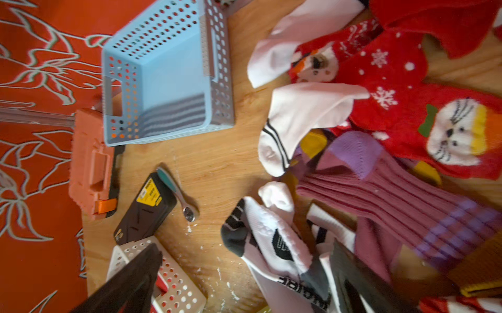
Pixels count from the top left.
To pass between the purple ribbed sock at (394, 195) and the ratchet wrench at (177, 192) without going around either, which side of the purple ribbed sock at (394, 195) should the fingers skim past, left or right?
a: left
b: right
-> a
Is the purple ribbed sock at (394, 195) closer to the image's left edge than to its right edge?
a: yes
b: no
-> b
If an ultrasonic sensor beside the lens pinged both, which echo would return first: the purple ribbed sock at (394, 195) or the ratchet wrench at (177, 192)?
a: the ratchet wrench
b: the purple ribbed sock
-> b
